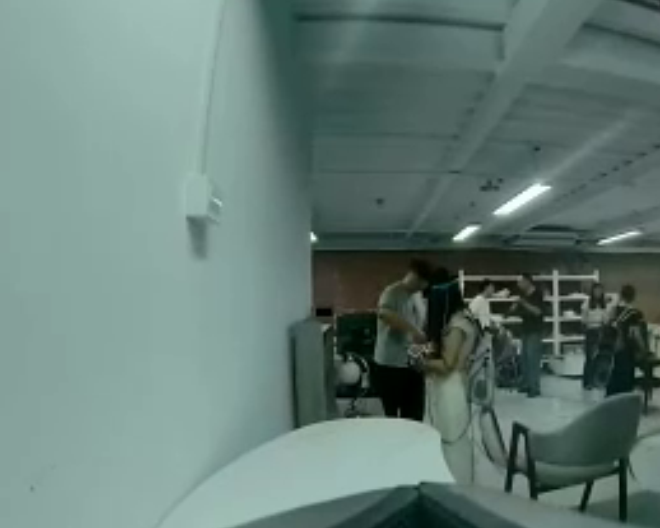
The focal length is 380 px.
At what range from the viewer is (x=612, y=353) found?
3448mm

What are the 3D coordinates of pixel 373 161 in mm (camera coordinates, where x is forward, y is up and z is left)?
(3790, 1022, -410)

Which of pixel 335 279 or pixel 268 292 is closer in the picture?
pixel 268 292

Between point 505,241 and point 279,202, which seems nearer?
point 279,202

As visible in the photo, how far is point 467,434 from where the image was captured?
1.980m

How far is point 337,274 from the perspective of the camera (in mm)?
5133

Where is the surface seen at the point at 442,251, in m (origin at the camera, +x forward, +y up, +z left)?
(4.707, 0.174, -1.400)

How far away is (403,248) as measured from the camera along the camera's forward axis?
4.860 m

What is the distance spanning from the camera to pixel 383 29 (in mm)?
1869

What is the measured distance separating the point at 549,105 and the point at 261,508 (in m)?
3.066

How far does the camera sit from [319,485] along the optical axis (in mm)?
702

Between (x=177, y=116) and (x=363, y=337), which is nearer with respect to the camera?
(x=177, y=116)

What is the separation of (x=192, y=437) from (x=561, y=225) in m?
4.883

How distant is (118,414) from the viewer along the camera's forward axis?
51.3cm

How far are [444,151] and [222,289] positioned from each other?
9.923 feet

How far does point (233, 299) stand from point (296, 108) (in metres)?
1.380

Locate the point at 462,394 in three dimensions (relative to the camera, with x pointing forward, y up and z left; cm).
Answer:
(201.8, -74.5, -73.9)

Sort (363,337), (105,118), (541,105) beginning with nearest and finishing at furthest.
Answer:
(105,118) < (541,105) < (363,337)

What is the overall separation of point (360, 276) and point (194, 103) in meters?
4.370

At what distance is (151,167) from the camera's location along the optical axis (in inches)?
25.40

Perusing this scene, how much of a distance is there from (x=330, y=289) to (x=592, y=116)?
3666 mm

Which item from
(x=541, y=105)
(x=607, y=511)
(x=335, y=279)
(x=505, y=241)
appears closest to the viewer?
(x=607, y=511)

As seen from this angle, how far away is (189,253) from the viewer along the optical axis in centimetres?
80.0
